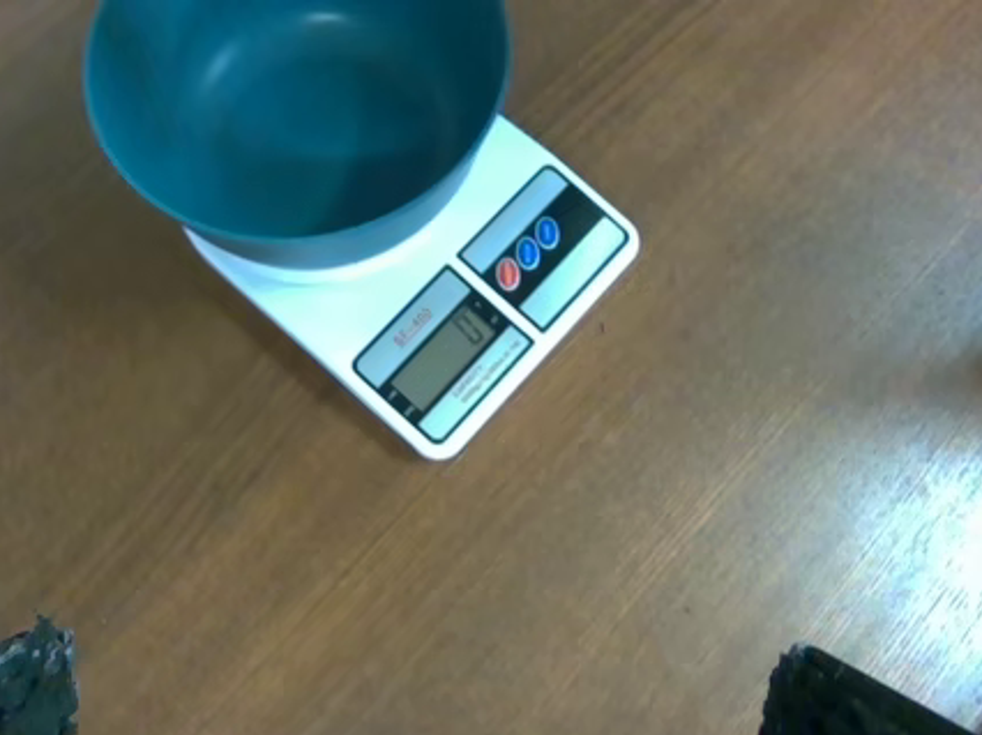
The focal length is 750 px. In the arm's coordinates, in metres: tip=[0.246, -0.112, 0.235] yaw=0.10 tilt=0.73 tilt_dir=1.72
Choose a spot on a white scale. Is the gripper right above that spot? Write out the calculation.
White scale: pixel (434, 321)
Going straight down, the gripper lands at: (452, 643)
Error right in the picture ≈ -0.009 m
Error up in the picture ≈ 0.145 m
Picture right, in the arm's axes = (cos(yaw), sin(yaw)) = (cos(0.10), sin(0.10)) = (0.995, 0.100)
Picture up, in the arm's axes = (-sin(yaw), cos(yaw)) = (-0.100, 0.995)
Move = error right × picture right + error up × picture up = -0.009 × (0.995, 0.100) + 0.145 × (-0.100, 0.995) = (-0.023, 0.143) m
Goal = tip + move = (0.246, -0.112) + (-0.023, 0.143) = (0.223, 0.031) m
Distance to move = √((-0.023)² + 0.143²) = 0.145 m
Lined up (within 0.02 m)? 0.145 ≥ 0.02, so no
